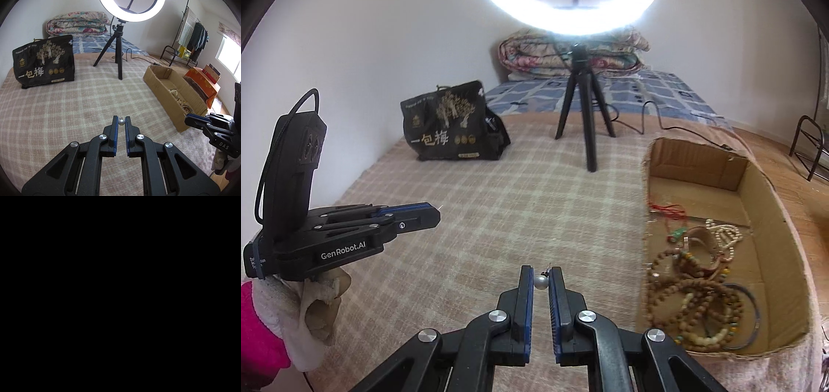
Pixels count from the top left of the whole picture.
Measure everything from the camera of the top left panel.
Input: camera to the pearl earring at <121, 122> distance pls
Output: 0.119 m
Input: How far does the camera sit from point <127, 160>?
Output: 0.150 m
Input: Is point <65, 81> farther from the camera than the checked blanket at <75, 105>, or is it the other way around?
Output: Point <65, 81>
